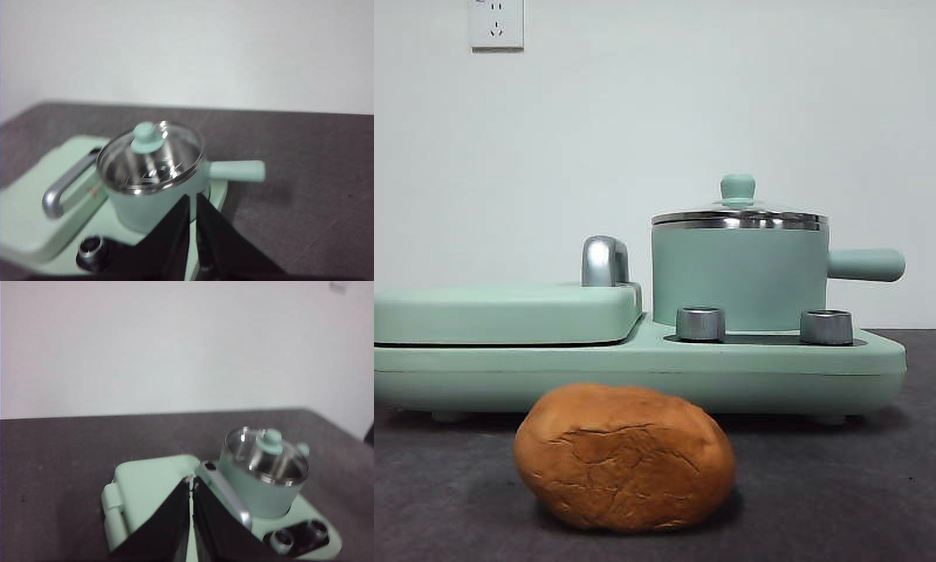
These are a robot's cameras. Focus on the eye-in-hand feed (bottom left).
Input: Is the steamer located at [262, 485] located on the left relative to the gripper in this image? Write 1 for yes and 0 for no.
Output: 0
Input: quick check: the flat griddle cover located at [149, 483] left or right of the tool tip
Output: left
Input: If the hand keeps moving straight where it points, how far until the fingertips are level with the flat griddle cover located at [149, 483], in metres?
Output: ~0.271 metres
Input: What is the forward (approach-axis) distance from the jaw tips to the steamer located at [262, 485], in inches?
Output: ~10.2 inches
